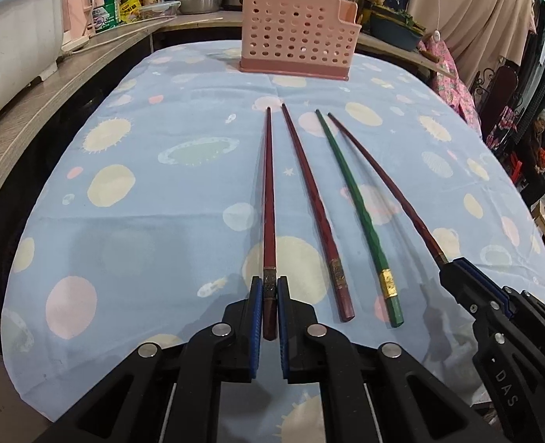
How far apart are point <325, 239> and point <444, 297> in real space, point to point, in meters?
0.108
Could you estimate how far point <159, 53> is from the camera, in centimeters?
38.7
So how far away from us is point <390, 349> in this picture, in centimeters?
6.1
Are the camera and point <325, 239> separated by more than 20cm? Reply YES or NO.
NO.
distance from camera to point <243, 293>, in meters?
0.138
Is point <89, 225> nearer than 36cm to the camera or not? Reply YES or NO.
YES.
